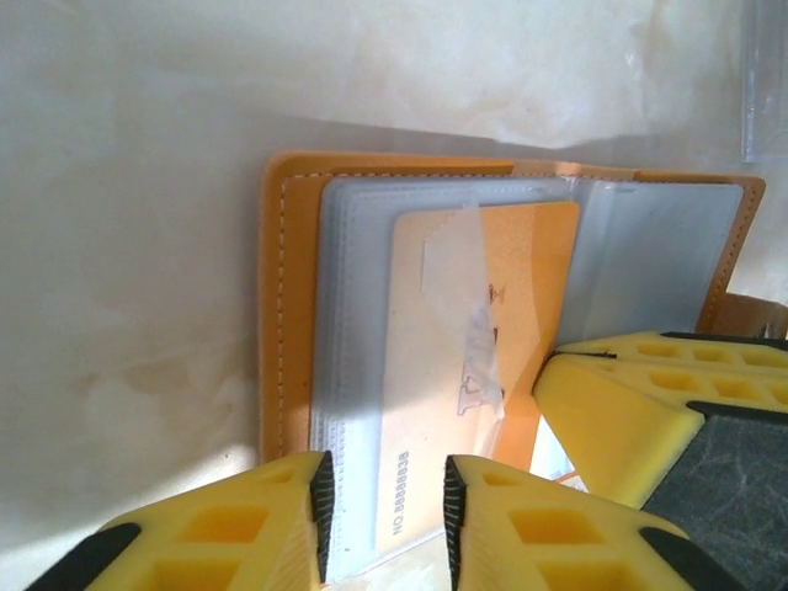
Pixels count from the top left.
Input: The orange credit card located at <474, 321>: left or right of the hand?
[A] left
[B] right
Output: B
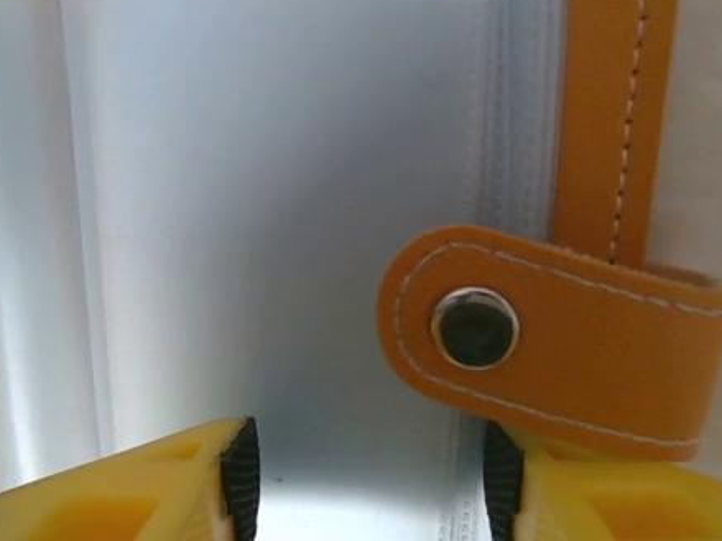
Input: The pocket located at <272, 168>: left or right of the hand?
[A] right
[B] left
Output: B
